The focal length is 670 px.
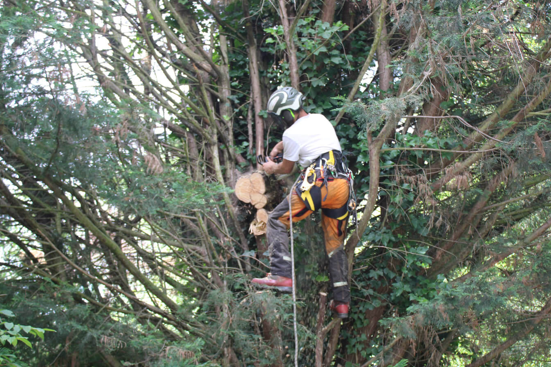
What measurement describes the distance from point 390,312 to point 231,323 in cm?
189

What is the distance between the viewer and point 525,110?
5706 millimetres

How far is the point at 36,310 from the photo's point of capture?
18.6 ft

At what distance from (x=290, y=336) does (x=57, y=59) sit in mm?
3194

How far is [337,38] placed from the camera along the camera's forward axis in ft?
23.7

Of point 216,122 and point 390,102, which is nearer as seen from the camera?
point 390,102

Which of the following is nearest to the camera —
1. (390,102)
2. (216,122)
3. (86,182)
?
(390,102)

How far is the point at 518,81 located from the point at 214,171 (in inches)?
126

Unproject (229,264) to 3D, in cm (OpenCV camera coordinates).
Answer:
(-47, 83, 692)

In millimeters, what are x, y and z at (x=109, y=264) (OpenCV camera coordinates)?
(-1608, 790, 6580)

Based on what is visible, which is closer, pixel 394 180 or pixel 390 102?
pixel 390 102

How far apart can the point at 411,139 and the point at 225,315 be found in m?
2.43

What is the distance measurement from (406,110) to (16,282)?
3963mm

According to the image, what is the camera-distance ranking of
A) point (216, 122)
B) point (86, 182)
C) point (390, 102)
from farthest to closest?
point (216, 122) → point (86, 182) → point (390, 102)

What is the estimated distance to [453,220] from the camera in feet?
21.2

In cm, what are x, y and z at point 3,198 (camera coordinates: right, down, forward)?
(-246, 14, 622)

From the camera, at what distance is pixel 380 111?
4.97m

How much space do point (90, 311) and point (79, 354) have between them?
1.75 ft

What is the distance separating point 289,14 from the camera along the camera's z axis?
7.83 metres

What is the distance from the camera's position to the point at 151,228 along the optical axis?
21.4 ft

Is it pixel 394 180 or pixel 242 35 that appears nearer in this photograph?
pixel 394 180

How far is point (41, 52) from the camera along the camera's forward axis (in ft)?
17.7

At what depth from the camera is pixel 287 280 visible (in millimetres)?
5459
